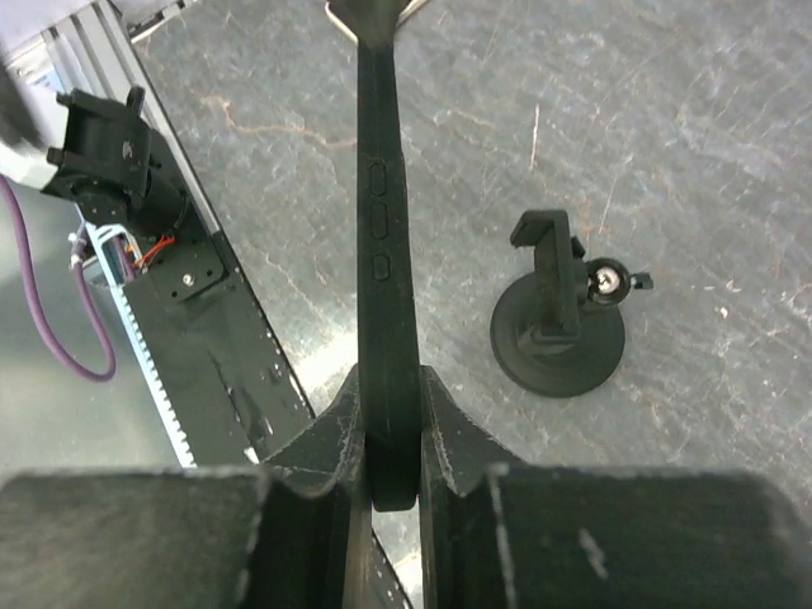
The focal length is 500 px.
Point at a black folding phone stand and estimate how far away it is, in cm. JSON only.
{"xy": [556, 322], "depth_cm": 25.1}
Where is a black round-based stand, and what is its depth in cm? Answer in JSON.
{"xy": [556, 371], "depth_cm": 41.2}
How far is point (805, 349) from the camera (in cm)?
40.3
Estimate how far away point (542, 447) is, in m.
0.413
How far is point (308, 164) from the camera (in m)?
0.507
